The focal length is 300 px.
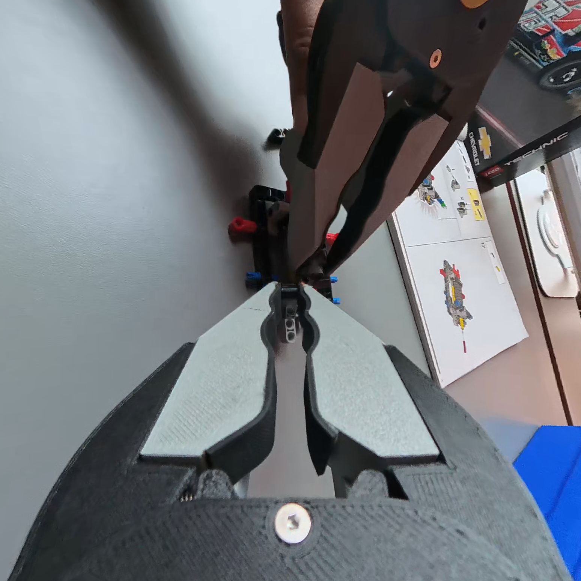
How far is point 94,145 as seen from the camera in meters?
0.17

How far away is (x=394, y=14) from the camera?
0.12m

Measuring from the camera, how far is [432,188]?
32.9cm

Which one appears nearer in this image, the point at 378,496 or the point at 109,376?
the point at 378,496

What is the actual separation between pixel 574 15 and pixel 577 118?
0.11 m

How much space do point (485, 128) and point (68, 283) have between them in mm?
472

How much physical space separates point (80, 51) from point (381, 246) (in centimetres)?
23.6

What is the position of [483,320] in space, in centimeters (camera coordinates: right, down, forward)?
(21.2, 3.5, 33.0)

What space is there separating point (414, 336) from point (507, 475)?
22.3cm

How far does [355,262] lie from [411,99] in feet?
0.38

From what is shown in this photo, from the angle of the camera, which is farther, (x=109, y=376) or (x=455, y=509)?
(x=109, y=376)

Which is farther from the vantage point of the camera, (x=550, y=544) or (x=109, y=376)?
(x=109, y=376)

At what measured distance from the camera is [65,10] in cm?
17.7

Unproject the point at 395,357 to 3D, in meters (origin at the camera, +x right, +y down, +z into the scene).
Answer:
(0.032, 0.021, 0.089)

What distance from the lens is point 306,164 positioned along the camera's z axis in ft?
0.47

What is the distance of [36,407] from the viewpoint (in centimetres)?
12.4

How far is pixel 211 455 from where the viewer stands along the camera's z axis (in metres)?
0.06

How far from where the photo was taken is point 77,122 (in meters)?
0.17

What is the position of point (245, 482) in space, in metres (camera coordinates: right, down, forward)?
(-0.024, 0.105, 0.156)

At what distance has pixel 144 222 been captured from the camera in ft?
0.56
